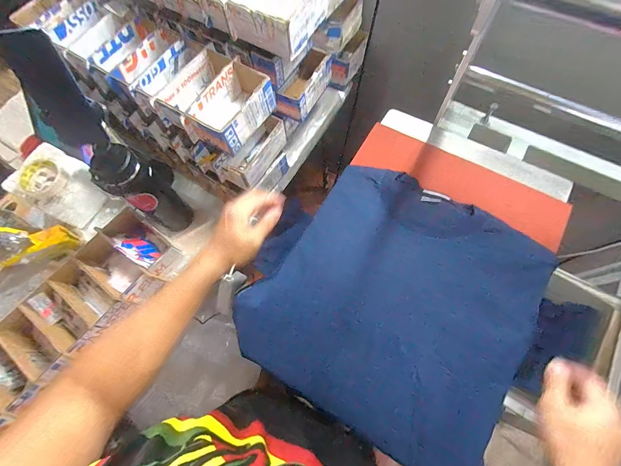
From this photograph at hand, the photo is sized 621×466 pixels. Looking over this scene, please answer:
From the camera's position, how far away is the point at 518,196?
1.821ft

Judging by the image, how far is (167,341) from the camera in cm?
37.9

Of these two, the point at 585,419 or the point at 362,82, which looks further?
the point at 362,82

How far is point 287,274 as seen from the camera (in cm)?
54.3

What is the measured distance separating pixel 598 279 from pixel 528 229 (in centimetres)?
78.1

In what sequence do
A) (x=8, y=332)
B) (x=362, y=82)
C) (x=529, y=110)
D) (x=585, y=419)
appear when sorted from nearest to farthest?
(x=585, y=419), (x=8, y=332), (x=529, y=110), (x=362, y=82)

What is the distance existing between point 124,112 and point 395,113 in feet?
2.053

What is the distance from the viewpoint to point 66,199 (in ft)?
2.206

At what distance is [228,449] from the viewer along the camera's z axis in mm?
256

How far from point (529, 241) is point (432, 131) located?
30.2 cm

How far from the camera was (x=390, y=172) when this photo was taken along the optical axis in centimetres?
56.9

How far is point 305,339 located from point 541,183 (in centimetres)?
55.0

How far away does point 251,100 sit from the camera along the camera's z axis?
549 mm

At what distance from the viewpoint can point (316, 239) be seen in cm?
54.4

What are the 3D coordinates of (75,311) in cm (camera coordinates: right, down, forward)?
(-49.8, 16.7, 62.3)

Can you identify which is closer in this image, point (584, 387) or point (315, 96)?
point (584, 387)

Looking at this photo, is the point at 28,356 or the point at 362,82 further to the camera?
the point at 362,82

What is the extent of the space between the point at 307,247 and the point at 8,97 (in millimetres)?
1089

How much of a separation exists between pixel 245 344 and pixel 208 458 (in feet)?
0.990

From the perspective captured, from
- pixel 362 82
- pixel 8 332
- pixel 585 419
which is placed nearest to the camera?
pixel 585 419

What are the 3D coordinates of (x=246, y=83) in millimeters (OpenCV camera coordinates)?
(-140, -325, 637)

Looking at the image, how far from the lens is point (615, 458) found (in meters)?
0.313

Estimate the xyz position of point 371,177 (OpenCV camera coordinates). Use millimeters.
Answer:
(118, -107, 567)
